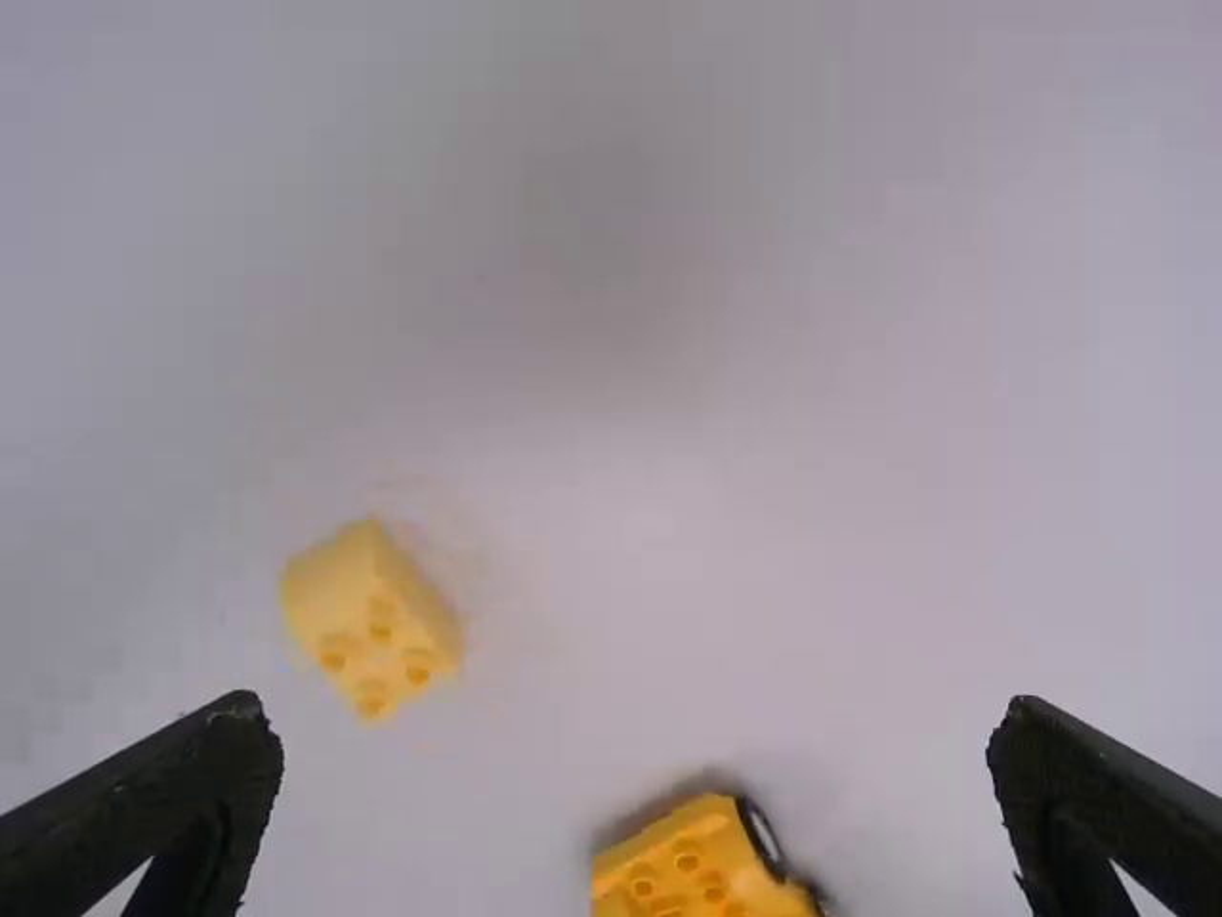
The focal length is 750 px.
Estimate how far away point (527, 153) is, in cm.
18.3
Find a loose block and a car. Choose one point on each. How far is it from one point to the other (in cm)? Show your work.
Loose block: pixel (373, 618), depth ≈ 19.9 cm
Car: pixel (697, 870), depth ≈ 22.6 cm
Difference in the image plane ≈ 12.2 cm
Depth difference = 22.6 − 19.9 = 2.7 cm
Distance = √(difference in the image plane² + depth difference²) = √(12.2² + 2.7²) = 12.5 cm
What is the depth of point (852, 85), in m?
0.183
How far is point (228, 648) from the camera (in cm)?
22.0
